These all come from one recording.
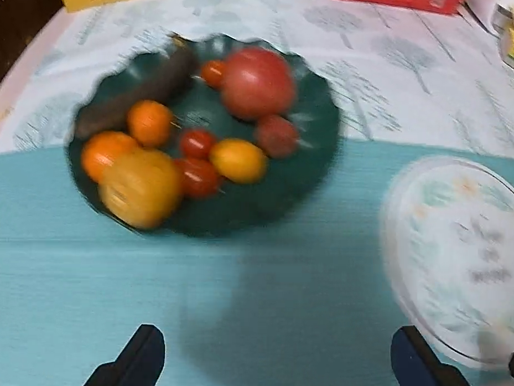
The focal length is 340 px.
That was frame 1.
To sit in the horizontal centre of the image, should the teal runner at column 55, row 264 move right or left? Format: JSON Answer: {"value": "right"}
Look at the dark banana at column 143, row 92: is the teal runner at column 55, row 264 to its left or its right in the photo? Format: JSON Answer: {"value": "left"}
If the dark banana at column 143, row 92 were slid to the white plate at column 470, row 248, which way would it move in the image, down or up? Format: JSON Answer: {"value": "down"}
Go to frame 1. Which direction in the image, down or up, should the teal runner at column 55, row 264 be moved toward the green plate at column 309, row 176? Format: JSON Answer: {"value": "up"}
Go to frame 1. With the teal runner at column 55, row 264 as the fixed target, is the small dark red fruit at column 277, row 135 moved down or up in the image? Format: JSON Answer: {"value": "down"}
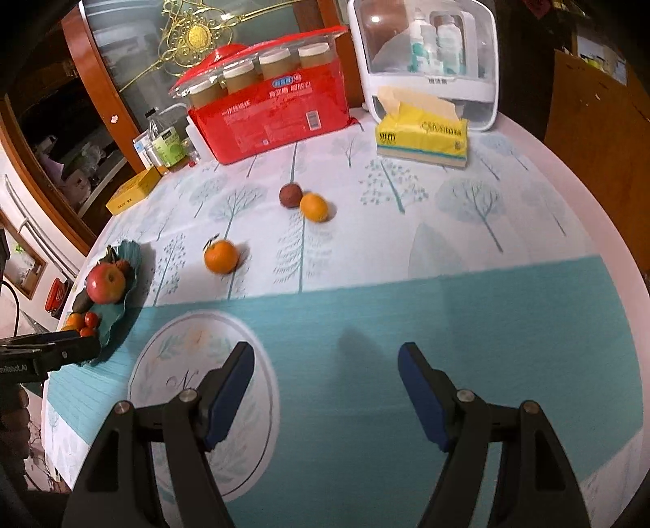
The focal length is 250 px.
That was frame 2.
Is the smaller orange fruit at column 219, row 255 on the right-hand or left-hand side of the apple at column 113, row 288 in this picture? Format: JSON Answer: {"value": "right"}
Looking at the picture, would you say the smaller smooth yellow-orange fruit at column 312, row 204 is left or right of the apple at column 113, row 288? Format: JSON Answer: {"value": "right"}
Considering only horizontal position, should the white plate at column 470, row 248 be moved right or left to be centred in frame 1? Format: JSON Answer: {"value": "left"}
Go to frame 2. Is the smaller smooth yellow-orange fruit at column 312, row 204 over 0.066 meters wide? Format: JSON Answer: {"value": false}
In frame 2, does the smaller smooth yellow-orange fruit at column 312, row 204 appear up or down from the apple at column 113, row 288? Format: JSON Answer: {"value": "up"}
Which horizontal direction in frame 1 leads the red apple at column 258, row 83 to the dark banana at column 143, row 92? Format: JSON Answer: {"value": "left"}
